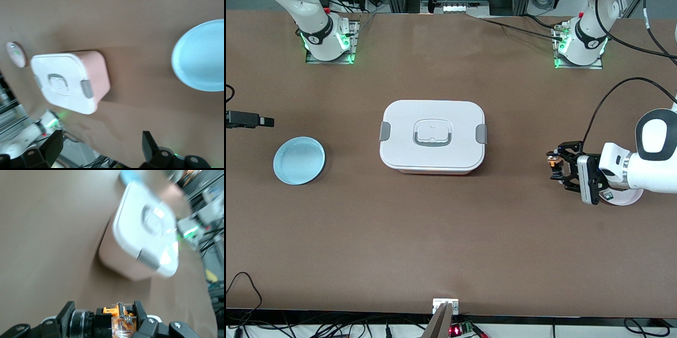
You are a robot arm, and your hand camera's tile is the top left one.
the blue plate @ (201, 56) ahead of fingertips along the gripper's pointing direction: 0.207 m
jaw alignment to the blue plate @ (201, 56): 0.250 m right, then 0.111 m up
